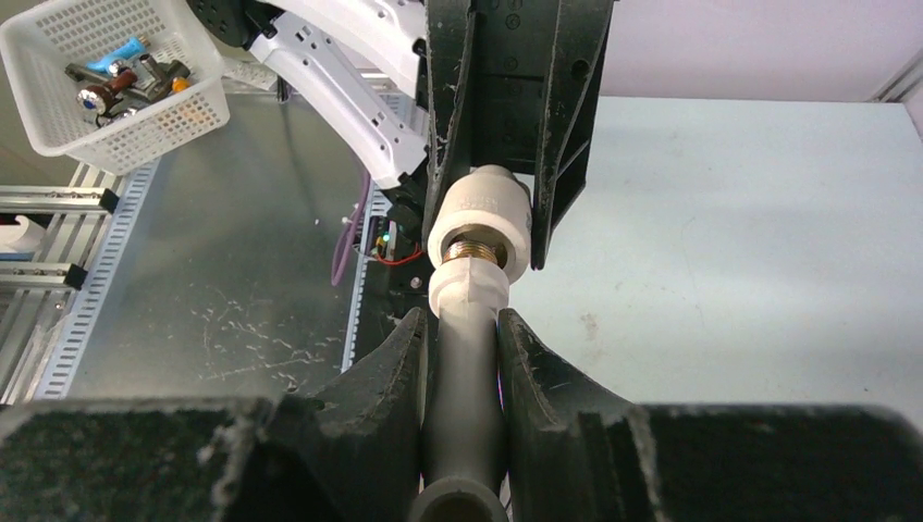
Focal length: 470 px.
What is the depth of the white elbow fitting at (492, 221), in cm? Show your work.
Physical size ≈ 3.2 cm
Edges: (440, 211), (529, 228)
Size in pixels = √((529 − 440)² + (228 − 211)²) = 91 px
Distance from the camera = focal length × physical size ÷ size in pixels = 470 × 3.2 ÷ 91 = 16.5 cm
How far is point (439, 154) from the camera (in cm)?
19.3
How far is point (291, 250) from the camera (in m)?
0.650
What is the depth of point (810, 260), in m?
0.636
